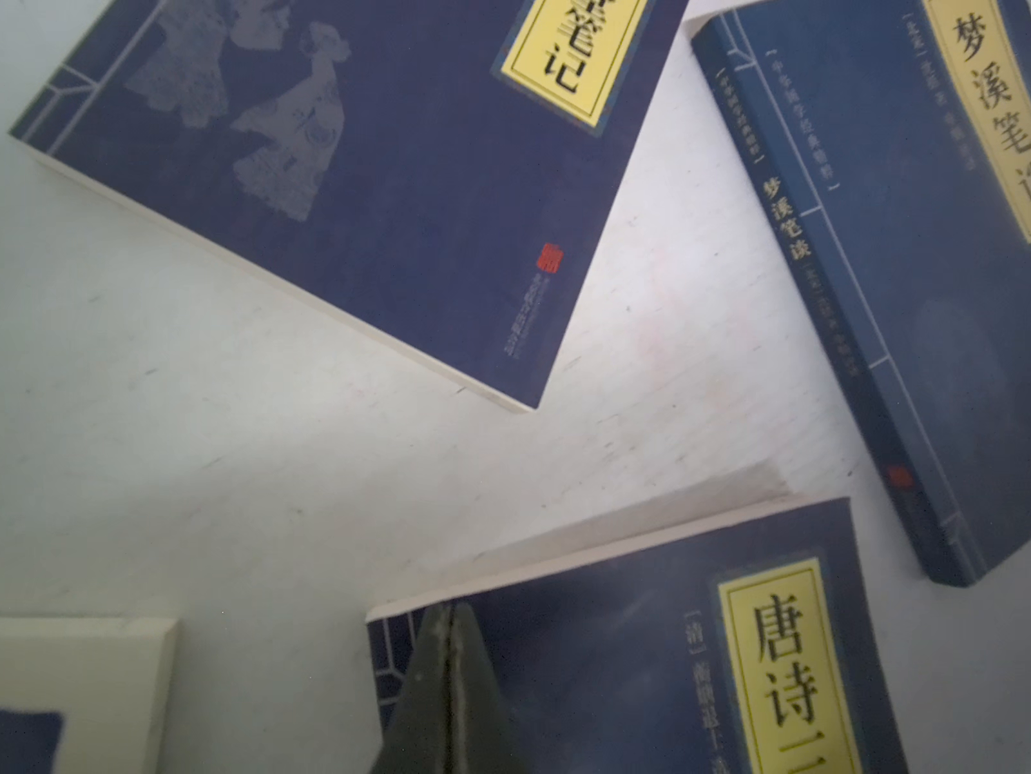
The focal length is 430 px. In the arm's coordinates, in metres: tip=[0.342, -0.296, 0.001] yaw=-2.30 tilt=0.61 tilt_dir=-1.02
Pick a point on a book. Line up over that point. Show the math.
Book: at (610, 669)
Spot straight below the gripper: (447, 613)
Offset right in the picture ≈ 0.039 m
Offset up in the picture ≈ -0.014 m
Picture right, in the arm's axes = (cos(yaw), sin(yaw)) = (cos(-2.30), sin(-2.30)) = (-0.666, -0.746)
Picture up, in the arm's axes = (-sin(yaw), cos(yaw)) = (0.746, -0.666)
Move = offset right × picture right + offset up × picture up = 0.039 × (-0.666, -0.746) + (-0.014) × (0.746, -0.666) = (-0.036, -0.020) m
Goal = tip + move = (0.342, -0.296) + (-0.036, -0.020) = (0.306, -0.316) m
Distance to move = √((-0.036)² + (-0.020)²) = 0.041 m
Lined up already (within 0.02 m)? 0.041 ≥ 0.02, so no
